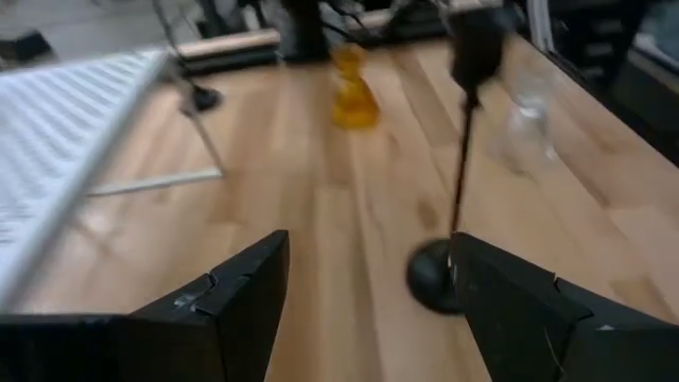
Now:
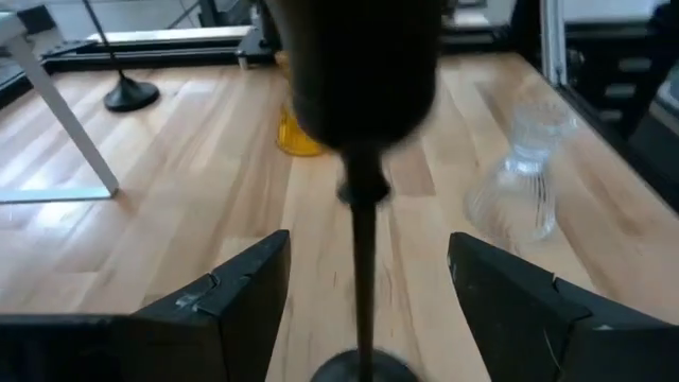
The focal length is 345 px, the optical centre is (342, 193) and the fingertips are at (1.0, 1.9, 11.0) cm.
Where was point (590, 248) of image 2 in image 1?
[583, 168]
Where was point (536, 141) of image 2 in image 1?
[533, 92]
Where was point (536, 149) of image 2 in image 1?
[533, 97]
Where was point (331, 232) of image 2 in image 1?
[394, 178]
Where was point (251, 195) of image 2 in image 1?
[327, 161]
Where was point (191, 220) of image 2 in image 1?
[288, 184]
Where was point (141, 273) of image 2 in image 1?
[266, 221]
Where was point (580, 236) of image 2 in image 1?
[575, 160]
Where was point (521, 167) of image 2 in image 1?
[524, 112]
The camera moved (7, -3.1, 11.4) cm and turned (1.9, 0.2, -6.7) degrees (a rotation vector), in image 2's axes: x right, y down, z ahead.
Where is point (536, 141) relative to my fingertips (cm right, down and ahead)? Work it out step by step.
In image 1: (533, 92)
Lens distortion: small, but the shift is too small to rely on once the turn is undone
Estimated depth ≈ 30.9 cm
Right of the camera ≈ 17.6 cm
Down from the camera ≈ -4.7 cm
From the fingertips = (right, down, depth) − fingertips = (17.6, -4.7, 30.9) − (1.0, 1.9, 11.0) = (16.6, -6.6, 19.9) cm
Between the fingers? no
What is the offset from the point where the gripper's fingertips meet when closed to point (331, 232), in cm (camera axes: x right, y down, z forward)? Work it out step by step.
In image 1: (394, 178)
Lens distortion: small
Corrected for the turn = (394, 178) rotated by (-1.9, -0.2, 6.7) degrees = (393, 196)
Parallax in x = 393 − 331 = 62 px
Pixels from centre = 393 − 342 = 51 px
Depth = (focal length × move right − pixels from centre × move ahead) / parallax = (345 × 7 − 51 × 11.4) / 62 = (2415 − 581.4) / 62 = 1833.6 / 62 = 29.6 cm
Right of the camera = (x − centre x) × depth / focal length = (331 − 342) × 29.6 / 345 = -0.9 cm
Down from the camera = (y − centre y) × depth / focal length = (232 − 193) × 29.6 / 345 = 3.3 cm
From the fingertips = (right, down, depth) − fingertips = (-0.9, 3.3, 29.6) − (1.0, 1.9, 11.0) = (-1.9, 1.4, 18.6) cm
Between the fingers? no
